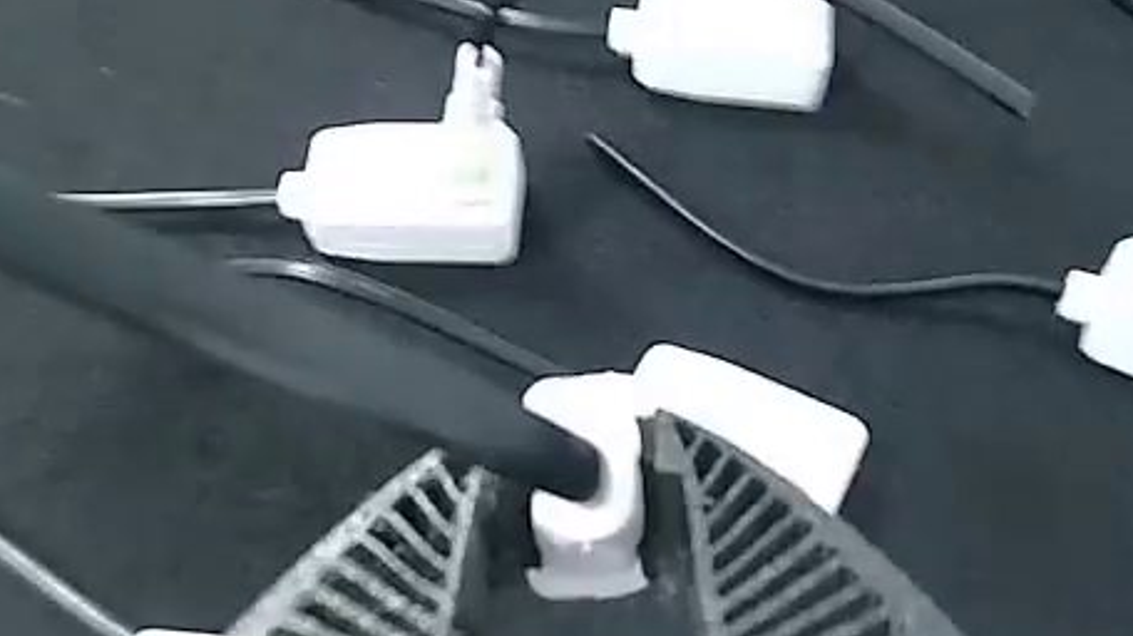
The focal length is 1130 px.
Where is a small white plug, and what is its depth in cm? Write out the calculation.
Location: (383, 192)
Edge pixels: (310, 151), (523, 156)
Apparent size = √((523 - 310)² + (156 - 151)²) = 213 px
True size ≈ 5.1 cm
Depth = focal length × true size / apparent size = 1130 × 5.1 / 213 = 27.1 cm
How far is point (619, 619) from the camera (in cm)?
23.0
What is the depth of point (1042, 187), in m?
0.284
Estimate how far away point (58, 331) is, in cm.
26.9
